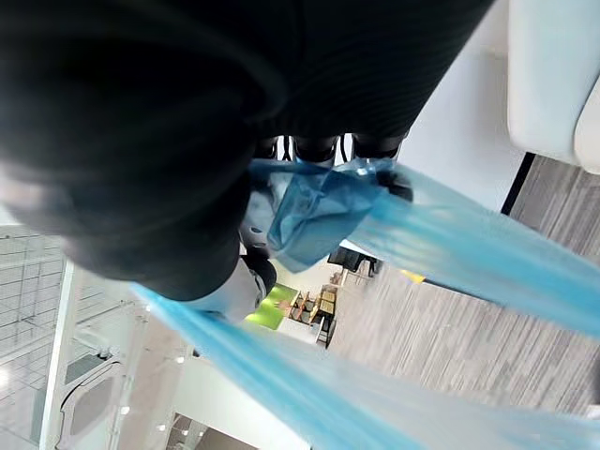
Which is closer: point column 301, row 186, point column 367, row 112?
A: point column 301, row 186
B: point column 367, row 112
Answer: B
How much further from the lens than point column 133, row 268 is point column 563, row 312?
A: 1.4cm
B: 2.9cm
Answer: B
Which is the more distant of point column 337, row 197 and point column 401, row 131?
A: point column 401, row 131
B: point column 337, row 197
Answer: B
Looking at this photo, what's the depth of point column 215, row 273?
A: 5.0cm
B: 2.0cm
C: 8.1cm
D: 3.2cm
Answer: C
